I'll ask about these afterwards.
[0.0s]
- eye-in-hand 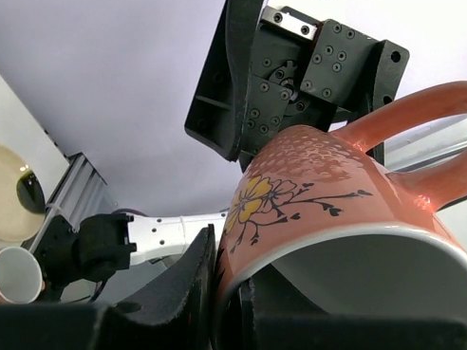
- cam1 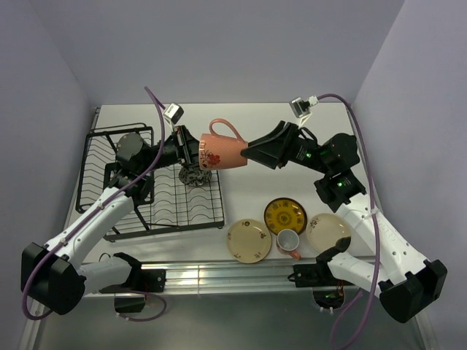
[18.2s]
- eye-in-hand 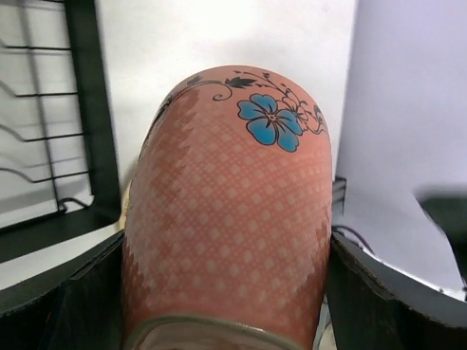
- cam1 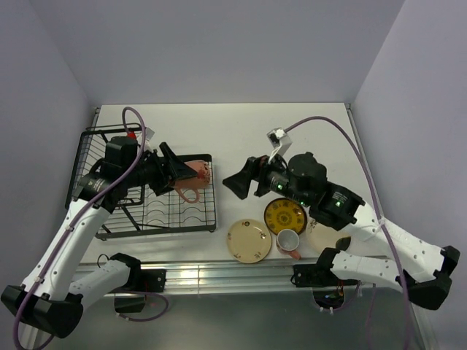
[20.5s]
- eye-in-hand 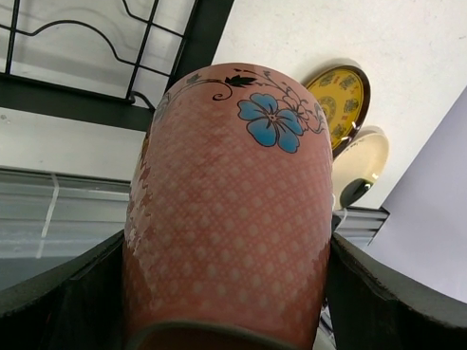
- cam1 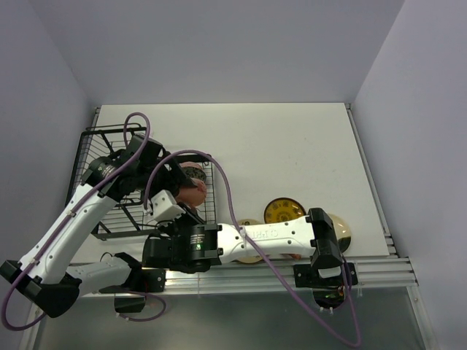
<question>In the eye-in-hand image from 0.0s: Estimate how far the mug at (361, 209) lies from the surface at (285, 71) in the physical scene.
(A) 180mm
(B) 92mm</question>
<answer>(A)</answer>
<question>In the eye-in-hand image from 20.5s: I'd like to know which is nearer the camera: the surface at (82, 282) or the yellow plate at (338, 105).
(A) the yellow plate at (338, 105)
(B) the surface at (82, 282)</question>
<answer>(B)</answer>
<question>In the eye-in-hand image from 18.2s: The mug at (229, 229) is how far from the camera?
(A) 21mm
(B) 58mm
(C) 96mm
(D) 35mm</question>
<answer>(C)</answer>
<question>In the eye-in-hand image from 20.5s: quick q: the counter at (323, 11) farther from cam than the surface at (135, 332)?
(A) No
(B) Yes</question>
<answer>(B)</answer>
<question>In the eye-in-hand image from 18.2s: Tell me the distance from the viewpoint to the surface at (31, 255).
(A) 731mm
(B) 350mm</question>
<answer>(B)</answer>
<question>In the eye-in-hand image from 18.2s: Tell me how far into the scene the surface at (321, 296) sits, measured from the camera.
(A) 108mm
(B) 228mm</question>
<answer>(A)</answer>
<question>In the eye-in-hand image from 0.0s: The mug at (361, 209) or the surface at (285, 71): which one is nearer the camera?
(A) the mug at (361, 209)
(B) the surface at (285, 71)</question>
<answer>(A)</answer>
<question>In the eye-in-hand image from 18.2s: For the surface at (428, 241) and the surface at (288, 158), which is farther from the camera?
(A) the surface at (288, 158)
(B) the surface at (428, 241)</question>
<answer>(B)</answer>
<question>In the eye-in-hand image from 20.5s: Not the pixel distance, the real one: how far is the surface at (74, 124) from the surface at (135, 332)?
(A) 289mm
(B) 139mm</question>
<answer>(A)</answer>
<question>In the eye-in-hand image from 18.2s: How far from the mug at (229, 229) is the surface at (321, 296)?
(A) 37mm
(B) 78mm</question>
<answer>(A)</answer>
